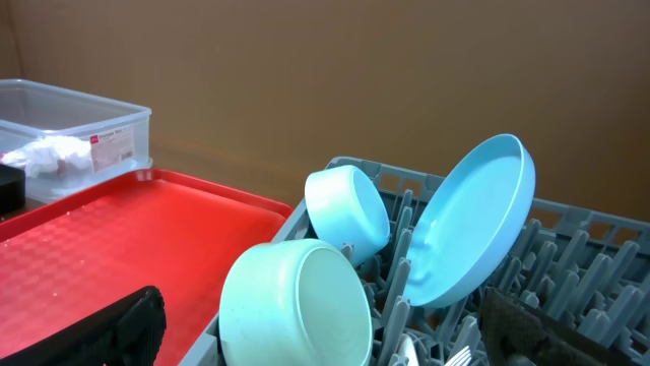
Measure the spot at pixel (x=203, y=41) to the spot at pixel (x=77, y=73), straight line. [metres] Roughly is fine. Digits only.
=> 0.36
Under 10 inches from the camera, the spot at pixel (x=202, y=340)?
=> Yes
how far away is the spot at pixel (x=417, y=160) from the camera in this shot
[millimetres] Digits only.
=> 594
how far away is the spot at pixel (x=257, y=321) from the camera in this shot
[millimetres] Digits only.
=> 185
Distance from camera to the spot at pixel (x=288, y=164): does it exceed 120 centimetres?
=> No
